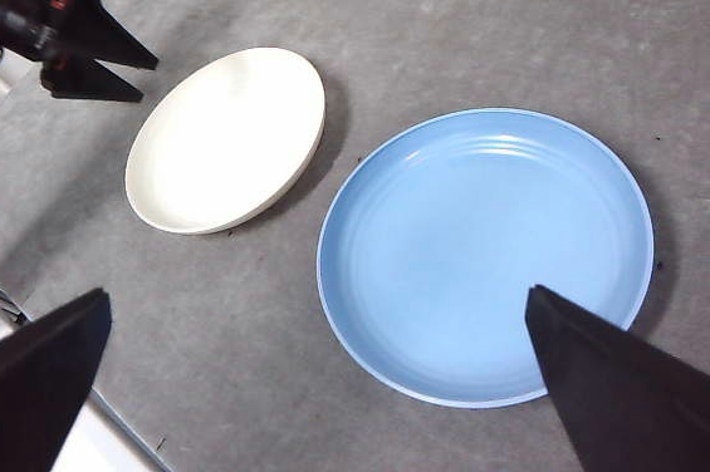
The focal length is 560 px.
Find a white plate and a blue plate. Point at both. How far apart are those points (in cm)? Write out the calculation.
White plate: at (226, 136), depth ≈ 52.8 cm
Blue plate: at (484, 251), depth ≈ 35.8 cm
Gap in the image plane ≈ 20.7 cm
Depth gap = 52.8 - 35.8 = 17.0 cm
Total distance = √(gap in the image plane² + depth gap²) = √(20.7² + 17.0²) = 26.8 cm
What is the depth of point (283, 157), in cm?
47.2
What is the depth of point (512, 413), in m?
0.309
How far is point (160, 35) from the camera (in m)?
0.688
